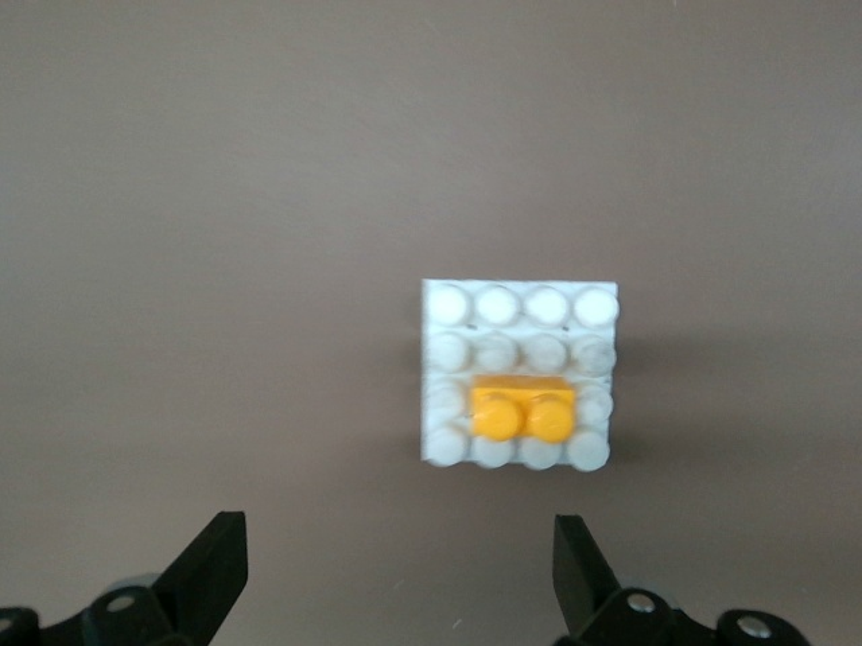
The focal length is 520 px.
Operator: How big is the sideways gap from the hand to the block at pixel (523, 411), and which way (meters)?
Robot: Right by 0.064 m.
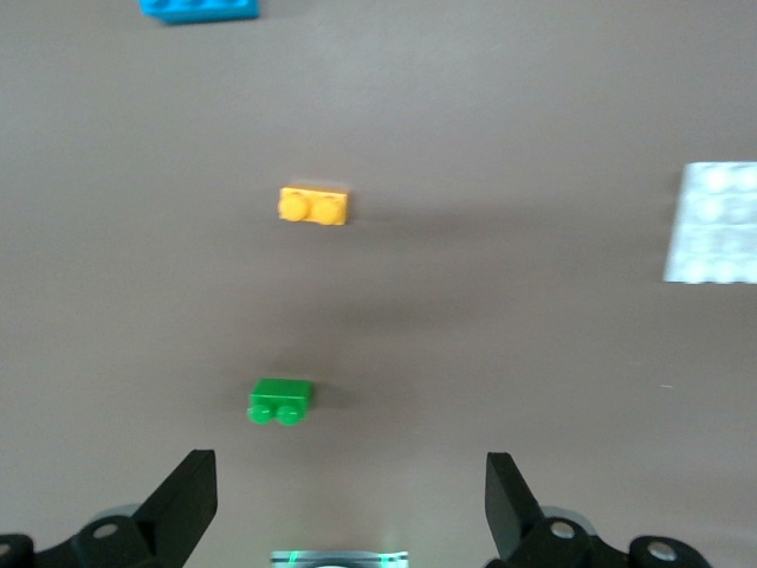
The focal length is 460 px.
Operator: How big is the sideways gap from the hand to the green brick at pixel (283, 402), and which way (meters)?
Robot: Left by 0.103 m.
